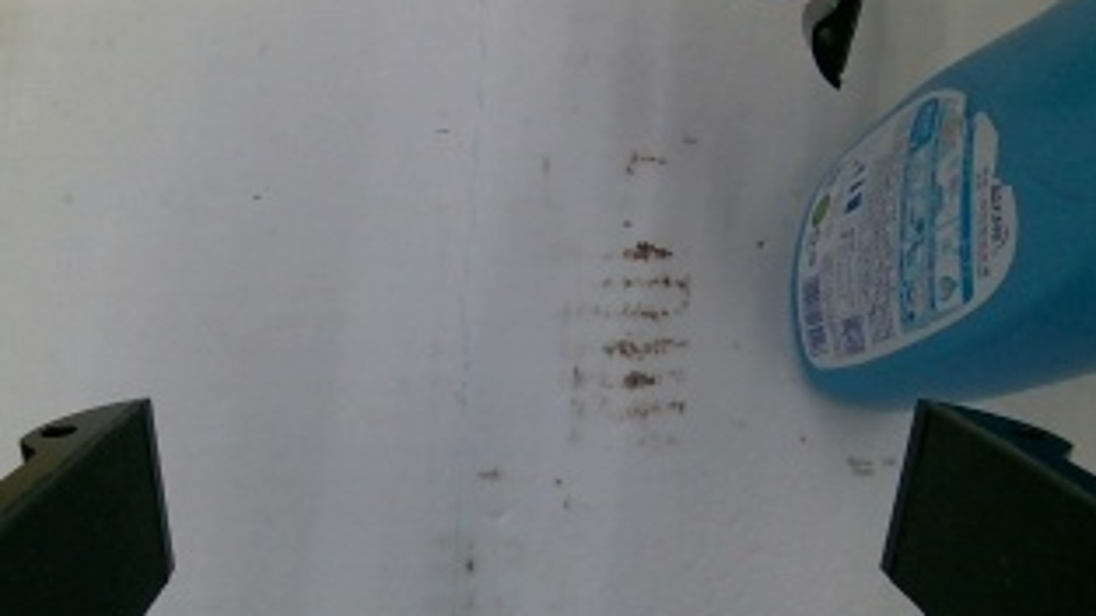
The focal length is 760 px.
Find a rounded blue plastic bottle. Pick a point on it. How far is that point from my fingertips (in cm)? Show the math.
Where the fingertips would meet: pixel (523, 459), depth ≈ 11.4 cm
Rounded blue plastic bottle: pixel (996, 264), depth ≈ 16.4 cm
Forward = object depth − fingertip depth = 16.4 − 11.4 = 5.0 cm
Right of the fingertips ≈ 10.7 cm
Down from the fingertips ≈ -3.9 cm
Straight-line distance = √(forward² + right² + down²) = √(5.0² + 10.7² + (-3.9)²) = 12.4 cm
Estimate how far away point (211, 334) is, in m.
0.274
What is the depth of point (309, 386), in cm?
27.1
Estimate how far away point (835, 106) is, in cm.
26.9
